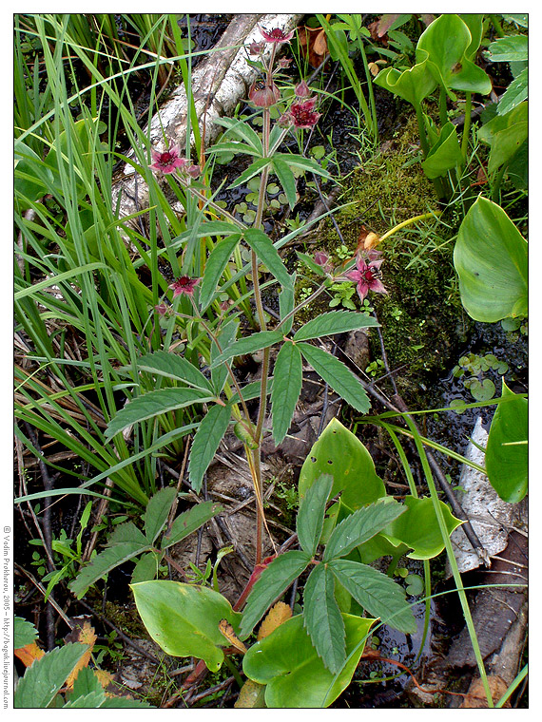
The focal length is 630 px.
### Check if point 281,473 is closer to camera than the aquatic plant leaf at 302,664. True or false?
false

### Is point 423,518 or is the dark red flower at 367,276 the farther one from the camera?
That's point 423,518.

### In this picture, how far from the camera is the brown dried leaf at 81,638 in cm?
It's roughly 44.4 centimeters from the lens.

